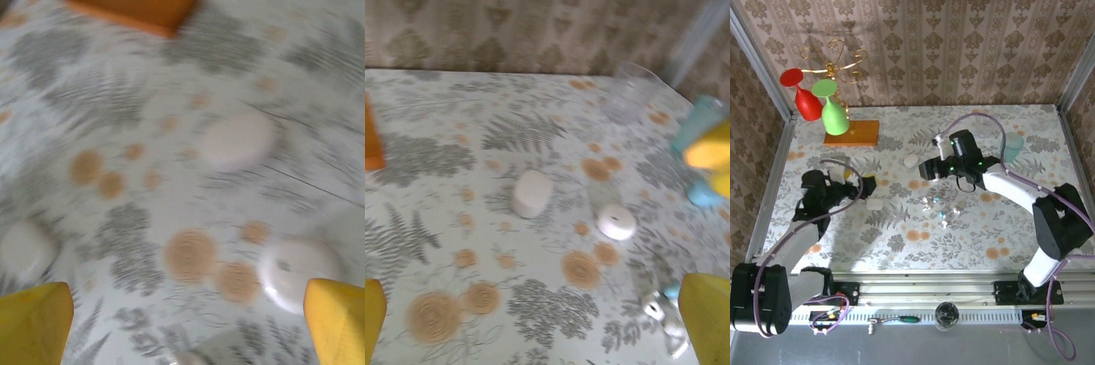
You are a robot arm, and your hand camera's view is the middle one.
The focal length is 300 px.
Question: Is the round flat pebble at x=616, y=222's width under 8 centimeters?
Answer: Yes

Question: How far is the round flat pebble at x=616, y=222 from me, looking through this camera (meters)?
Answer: 0.336 meters

